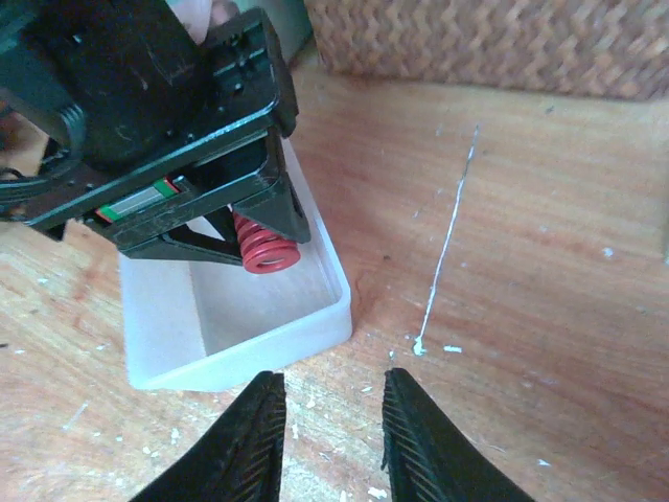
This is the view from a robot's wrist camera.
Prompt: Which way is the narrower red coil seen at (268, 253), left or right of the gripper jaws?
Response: Confirmed: left.

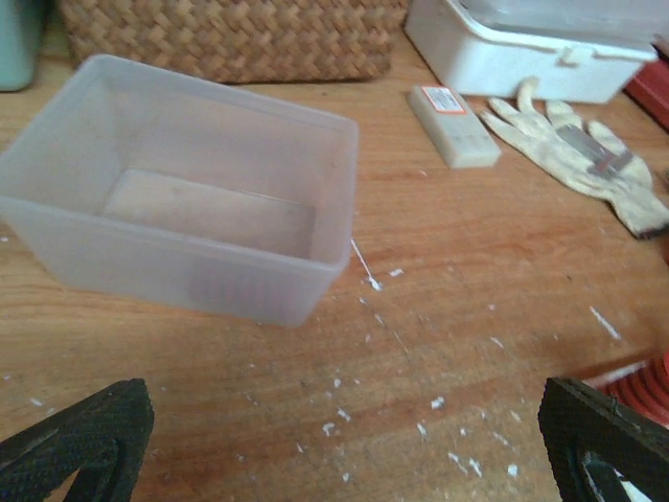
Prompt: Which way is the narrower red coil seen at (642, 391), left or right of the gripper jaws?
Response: Confirmed: right.

